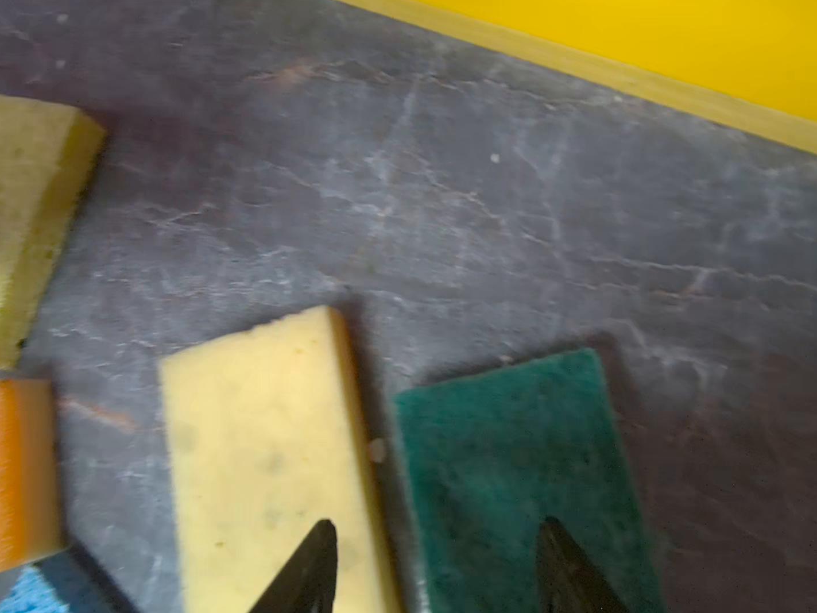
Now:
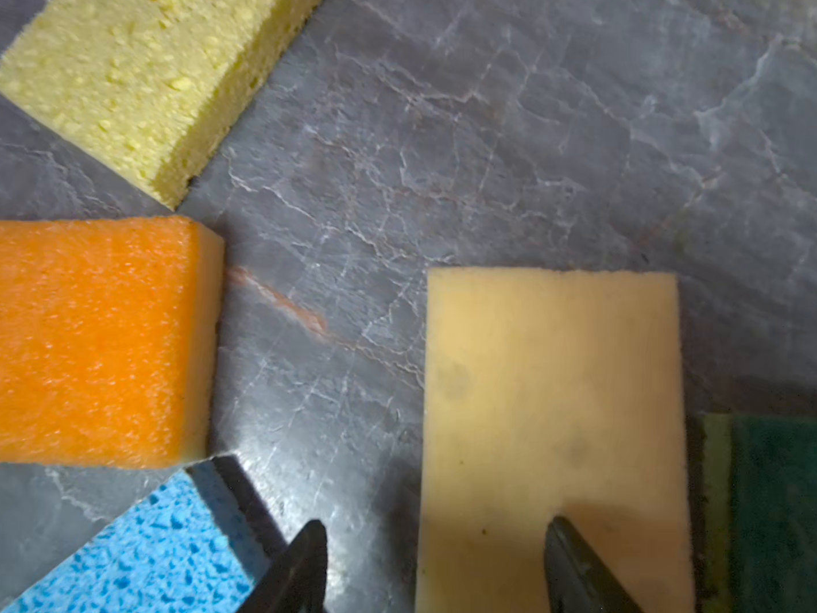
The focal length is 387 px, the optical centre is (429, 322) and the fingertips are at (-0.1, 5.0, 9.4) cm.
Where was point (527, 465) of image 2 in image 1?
[242, 484]
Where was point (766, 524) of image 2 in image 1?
[424, 474]
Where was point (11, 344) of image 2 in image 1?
out of view
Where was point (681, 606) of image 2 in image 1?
[363, 557]
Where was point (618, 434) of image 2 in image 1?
[300, 440]
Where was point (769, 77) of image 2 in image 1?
[416, 111]
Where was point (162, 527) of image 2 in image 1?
[21, 611]
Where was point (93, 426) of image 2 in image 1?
out of view
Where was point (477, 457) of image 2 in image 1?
[209, 489]
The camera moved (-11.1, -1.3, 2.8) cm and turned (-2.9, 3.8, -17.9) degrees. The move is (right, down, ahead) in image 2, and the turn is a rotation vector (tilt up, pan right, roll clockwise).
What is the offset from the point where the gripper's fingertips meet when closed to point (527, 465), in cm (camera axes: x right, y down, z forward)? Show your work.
Match in image 1: (242, 484)
Lens distortion: small
Corrected for the turn = (242, 484) rotated by (2.9, -3.8, 17.9) degrees = (174, 397)
Disparity in x = 174 - 527 = -353 px
Pixels from centre = 174 - 429 = -255 px
Depth = (focal length * move right - pixels from centre * move ahead) / disparity = (387 * (-11.1) - (-255) * 2.8) / (-353) = (-4295.7 - (-714)) / (-353) = -3581.7 / (-353) = 10.1 cm
Right of the camera ≈ 2.6 cm
Down from the camera ≈ 3.5 cm
From the fingertips = (right, down, depth) - fingertips = (2.6, 3.5, 10.1) - (-0.1, 5.0, 9.4) = (2.7, -1.5, 0.7) cm
Between the fingers? maybe
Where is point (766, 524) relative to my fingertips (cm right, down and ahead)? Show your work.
Match in image 1: (424, 474)
Lens distortion: small
Corrected for the turn = (424, 474) rotated by (2.9, -3.8, 17.9) degrees = (356, 440)
Disparity in x = 356 - 766 = -410 px
Pixels from centre = 356 - 429 = -73 px
Depth = (focal length * move right - pixels from centre * move ahead) / disparity = (387 * (-11.1) - (-73) * 2.8) / (-410) = (-4295.7 - (-204.4)) / (-410) = -4091.3 / (-410) = 10.0 cm
Right of the camera ≈ 8.8 cm
Down from the camera ≈ 4.9 cm
From the fingertips = (right, down, depth) - fingertips = (8.8, 4.9, 10.0) - (-0.1, 5.0, 9.4) = (8.9, -0.1, 0.6) cm
Between the fingers? no
